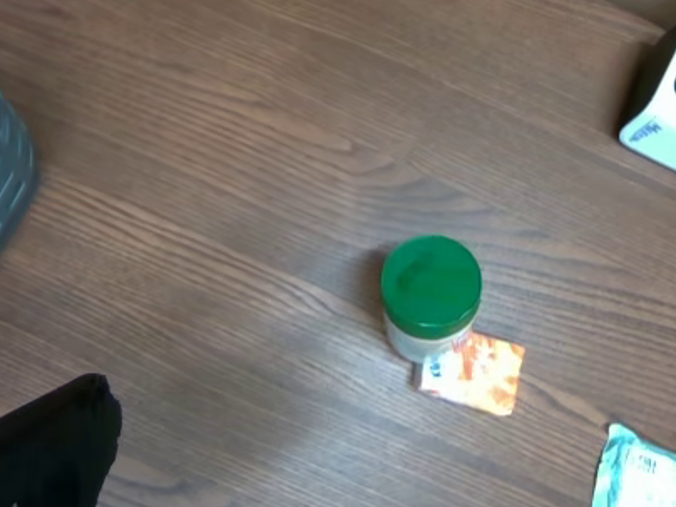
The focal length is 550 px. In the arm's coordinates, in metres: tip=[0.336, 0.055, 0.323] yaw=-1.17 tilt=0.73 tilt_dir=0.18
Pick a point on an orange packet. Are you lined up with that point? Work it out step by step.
Orange packet: pixel (469, 377)
Going straight down, the gripper lands at: (291, 366)
Gap right in the image ≈ 0.129 m
Gap up in the image ≈ -0.007 m
Image right, in the arm's axes = (cos(yaw), sin(yaw)) = (cos(-1.17), sin(-1.17)) = (0.390, -0.921)
Image up, in the arm's axes = (-sin(yaw), cos(yaw)) = (0.921, 0.390)
Move = gap right × image right + gap up × image up = 0.129 × (0.390, -0.921) + (-0.007) × (0.921, 0.390) = (0.044, -0.122) m
Goal = tip + move = (0.336, 0.055) + (0.044, -0.122) = (0.380, -0.067) m
Length of the move = √(0.044² + (-0.122)²) = 0.130 m
Lined up (within 0.02 m)? 0.130 ≥ 0.02, so no
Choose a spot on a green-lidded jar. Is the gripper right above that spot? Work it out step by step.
Green-lidded jar: pixel (432, 271)
Going straight down, the gripper lands at: (291, 366)
Gap right in the image ≈ 0.084 m
Gap up in the image ≈ 0.062 m
Image right, in the arm's axes = (cos(yaw), sin(yaw)) = (cos(-1.17), sin(-1.17)) = (0.390, -0.921)
Image up, in the arm's axes = (-sin(yaw), cos(yaw)) = (0.921, 0.390)
Move = gap right × image right + gap up × image up = 0.084 × (0.390, -0.921) + 0.062 × (0.921, 0.390) = (0.090, -0.053) m
Goal = tip + move = (0.336, 0.055) + (0.090, -0.053) = (0.426, 0.002) m
Length of the move = √(0.090² + (-0.053)²) = 0.104 m
Lined up (within 0.02 m)? 0.104 ≥ 0.02, so no
